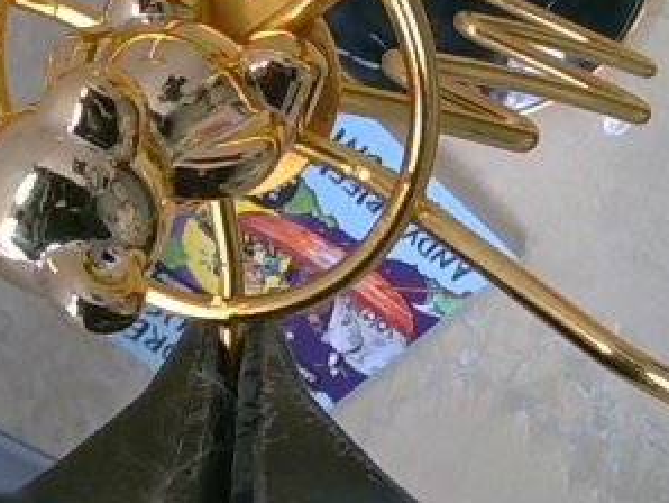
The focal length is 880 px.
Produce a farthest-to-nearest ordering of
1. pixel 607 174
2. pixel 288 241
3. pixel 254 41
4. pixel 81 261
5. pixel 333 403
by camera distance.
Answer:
pixel 333 403 > pixel 288 241 > pixel 607 174 > pixel 254 41 > pixel 81 261

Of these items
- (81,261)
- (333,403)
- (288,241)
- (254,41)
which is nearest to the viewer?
(81,261)

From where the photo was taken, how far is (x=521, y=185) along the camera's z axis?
0.412m

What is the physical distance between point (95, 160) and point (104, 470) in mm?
30

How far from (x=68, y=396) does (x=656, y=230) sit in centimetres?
36.0

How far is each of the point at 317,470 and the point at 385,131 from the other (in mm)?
322

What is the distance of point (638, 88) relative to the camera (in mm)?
380

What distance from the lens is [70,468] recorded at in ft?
0.279

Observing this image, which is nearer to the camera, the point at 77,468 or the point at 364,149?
the point at 77,468

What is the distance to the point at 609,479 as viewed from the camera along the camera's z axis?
46.2cm

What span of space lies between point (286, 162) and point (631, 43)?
0.958 feet

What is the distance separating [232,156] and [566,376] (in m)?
0.373

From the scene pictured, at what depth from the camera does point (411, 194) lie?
0.113 meters

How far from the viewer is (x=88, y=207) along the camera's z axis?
8.4cm

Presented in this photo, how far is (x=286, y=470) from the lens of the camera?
85 millimetres

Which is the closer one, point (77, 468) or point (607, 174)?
point (77, 468)

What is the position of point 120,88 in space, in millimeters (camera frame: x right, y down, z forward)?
(-22, -17, 88)

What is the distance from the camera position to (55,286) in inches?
3.25

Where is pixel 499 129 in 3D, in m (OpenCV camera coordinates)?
(0.030, -0.022, 0.160)

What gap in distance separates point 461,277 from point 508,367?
2.53 inches

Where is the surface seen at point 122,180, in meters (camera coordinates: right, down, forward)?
(-0.021, -0.007, 0.087)

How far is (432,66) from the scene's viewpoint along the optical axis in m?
0.106

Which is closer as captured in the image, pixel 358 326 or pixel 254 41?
pixel 254 41
